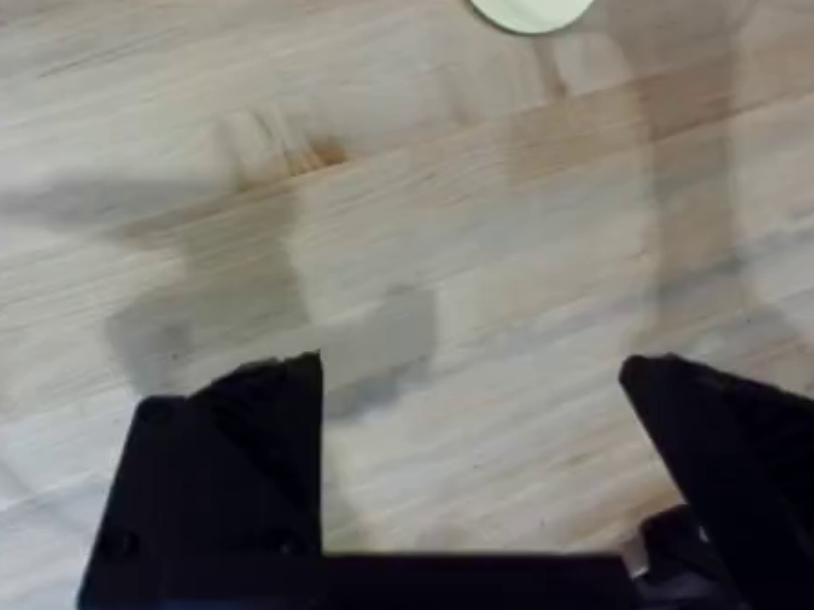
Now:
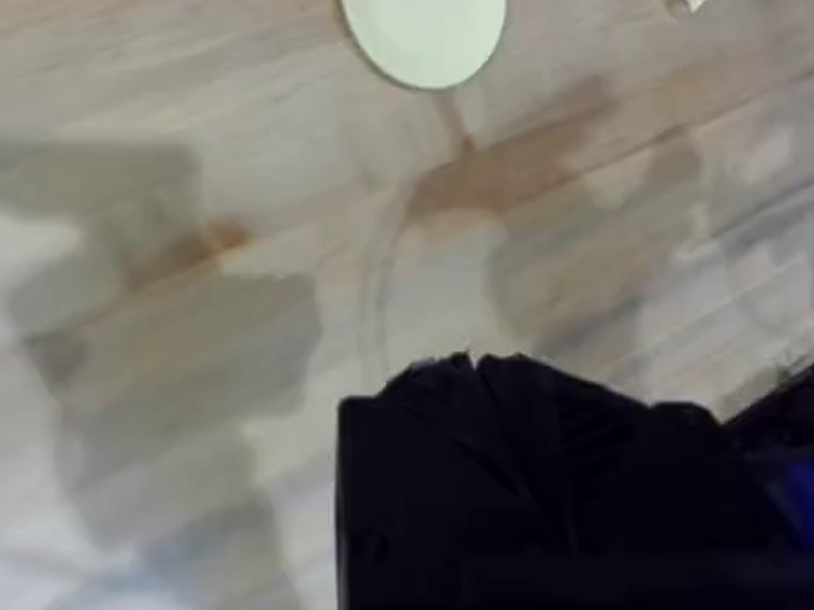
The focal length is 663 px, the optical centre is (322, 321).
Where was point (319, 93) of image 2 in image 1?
[421, 31]
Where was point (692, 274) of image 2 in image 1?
[798, 243]
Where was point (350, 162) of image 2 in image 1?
[445, 97]
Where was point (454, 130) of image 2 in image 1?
[549, 74]
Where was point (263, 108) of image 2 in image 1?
[367, 40]
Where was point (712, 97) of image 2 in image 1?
out of view
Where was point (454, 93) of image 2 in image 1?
[551, 39]
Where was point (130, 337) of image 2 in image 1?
[231, 237]
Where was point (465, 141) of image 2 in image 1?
[559, 86]
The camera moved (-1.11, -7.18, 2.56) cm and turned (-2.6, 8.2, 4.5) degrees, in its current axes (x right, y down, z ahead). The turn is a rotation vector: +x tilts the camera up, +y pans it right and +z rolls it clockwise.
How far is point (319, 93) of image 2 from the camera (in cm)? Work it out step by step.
In image 1: (421, 31)
Lens distortion: small
Corrected for the turn = (421, 31) rotated by (2.6, -8.2, -4.5) degrees = (302, -6)
Shift in y = -6 - 93 = -99 px
Pixels from centre = -6 - 321 = -327 px
Depth = (focal length · move down - pixels from centre · move ahead) / shift = (663 · (-7.18) - (-327) · 2.56) / (-99) = (-4760.34 - (-837.12)) / (-99) = -3923.22 / (-99) = 39.6 cm
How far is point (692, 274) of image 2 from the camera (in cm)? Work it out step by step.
In image 1: (798, 243)
Lens distortion: small
Corrected for the turn = (798, 243) rotated by (2.6, -8.2, -4.5) degrees = (662, 189)
Shift in y = 189 - 274 = -85 px
Pixels from centre = 189 - 321 = -132 px
Depth = (focal length · move down - pixels from centre · move ahead) / shift = (663 · (-7.18) - (-132) · 2.56) / (-85) = (-4760.34 - (-337.92)) / (-85) = -4422.42 / (-85) = 52.0 cm
